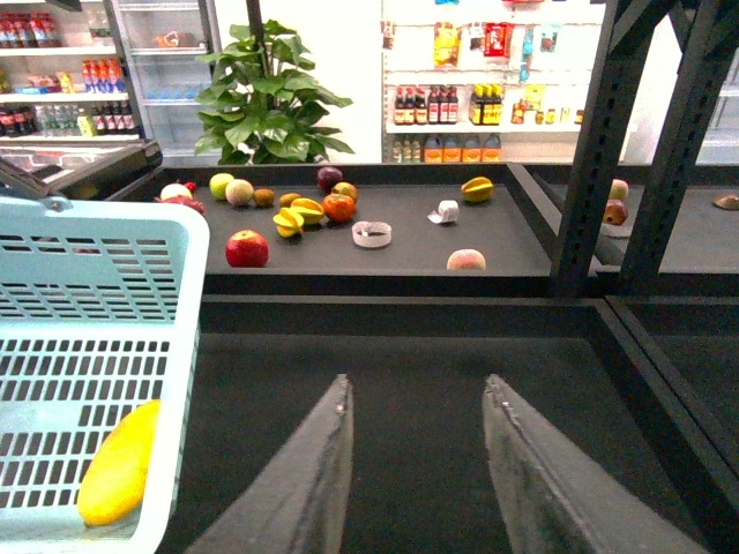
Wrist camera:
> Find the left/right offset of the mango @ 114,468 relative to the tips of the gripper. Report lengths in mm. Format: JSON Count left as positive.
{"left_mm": 241}
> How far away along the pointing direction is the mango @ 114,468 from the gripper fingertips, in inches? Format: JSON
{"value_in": 7.8}
